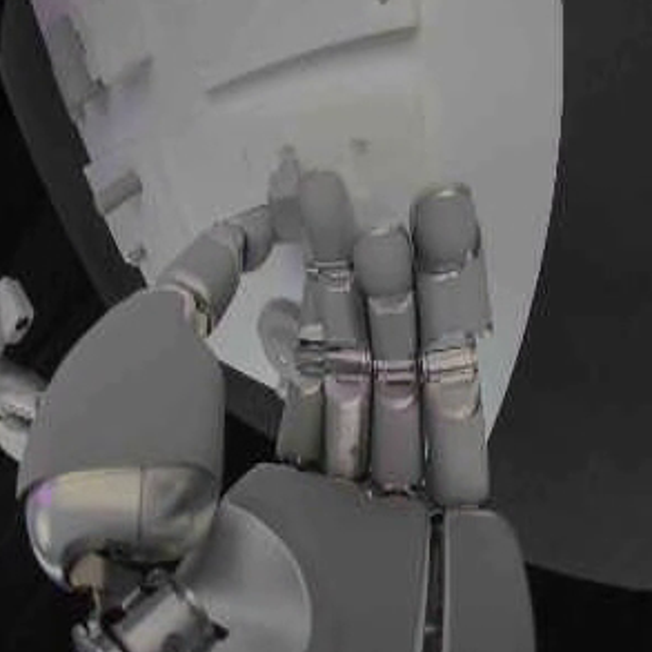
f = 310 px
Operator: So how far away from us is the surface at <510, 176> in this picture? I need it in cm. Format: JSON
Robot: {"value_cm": 10.1}
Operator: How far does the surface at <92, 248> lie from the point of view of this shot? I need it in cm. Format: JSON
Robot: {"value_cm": 39.1}
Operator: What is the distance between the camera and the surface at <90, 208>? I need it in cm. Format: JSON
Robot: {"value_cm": 31.5}
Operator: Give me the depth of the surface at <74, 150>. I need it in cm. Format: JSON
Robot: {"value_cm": 25.3}
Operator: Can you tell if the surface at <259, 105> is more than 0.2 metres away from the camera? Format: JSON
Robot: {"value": false}
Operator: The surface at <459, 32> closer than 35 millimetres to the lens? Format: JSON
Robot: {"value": false}
